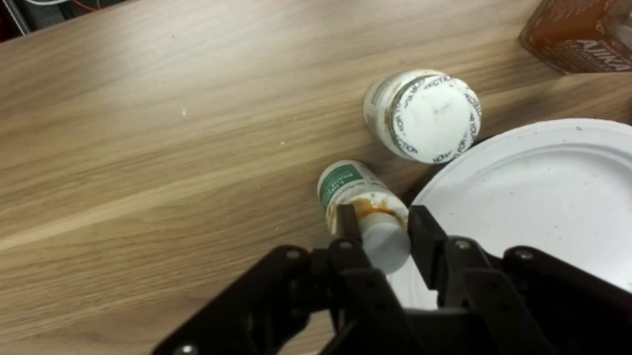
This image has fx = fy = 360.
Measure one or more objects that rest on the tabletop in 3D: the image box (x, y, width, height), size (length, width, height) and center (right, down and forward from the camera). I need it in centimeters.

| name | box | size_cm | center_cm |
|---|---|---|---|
| white jar | [363, 70, 118, 94] | [4.5, 3.9, 8.4] | [5.1, -3.7, 20.1] |

